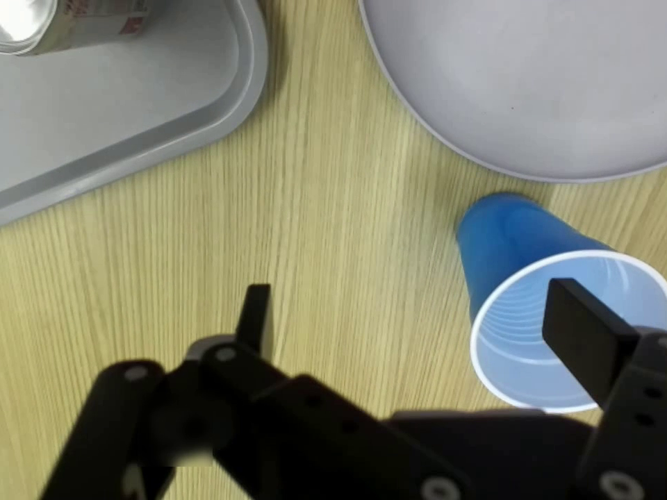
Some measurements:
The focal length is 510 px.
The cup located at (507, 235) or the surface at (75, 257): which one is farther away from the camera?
the surface at (75, 257)
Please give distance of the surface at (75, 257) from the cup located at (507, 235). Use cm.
29.8 cm
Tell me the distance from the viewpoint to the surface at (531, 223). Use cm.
27.4 cm
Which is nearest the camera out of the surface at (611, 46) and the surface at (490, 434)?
the surface at (490, 434)
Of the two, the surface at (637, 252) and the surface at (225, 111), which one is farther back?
the surface at (637, 252)
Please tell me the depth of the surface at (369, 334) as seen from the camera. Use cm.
38.7 cm
